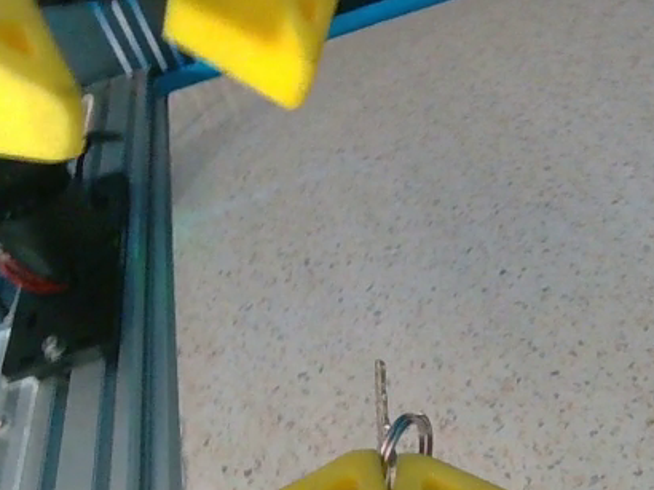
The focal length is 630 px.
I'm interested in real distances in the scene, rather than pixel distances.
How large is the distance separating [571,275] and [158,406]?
0.776ft

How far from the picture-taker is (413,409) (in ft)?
0.980

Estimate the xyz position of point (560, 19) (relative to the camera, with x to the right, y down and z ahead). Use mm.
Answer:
(210, -203, 547)

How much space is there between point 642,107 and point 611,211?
0.114 metres

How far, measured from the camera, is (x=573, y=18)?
0.543 m

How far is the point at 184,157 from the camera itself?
1.780ft

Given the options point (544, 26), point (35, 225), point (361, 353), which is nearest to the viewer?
point (361, 353)

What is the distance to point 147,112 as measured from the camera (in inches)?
24.54

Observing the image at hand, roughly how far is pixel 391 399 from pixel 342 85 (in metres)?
0.337

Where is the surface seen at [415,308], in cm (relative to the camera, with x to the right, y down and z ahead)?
(5.0, 3.6, 34.6)

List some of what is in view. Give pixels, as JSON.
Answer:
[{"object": "key", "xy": [382, 399]}]

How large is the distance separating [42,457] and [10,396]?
0.059 meters

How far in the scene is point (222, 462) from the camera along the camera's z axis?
308mm

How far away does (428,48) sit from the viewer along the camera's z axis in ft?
1.875

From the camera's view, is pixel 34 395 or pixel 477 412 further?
pixel 34 395

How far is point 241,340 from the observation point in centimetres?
36.5

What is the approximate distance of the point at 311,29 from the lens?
132 mm

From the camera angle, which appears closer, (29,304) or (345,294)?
(345,294)
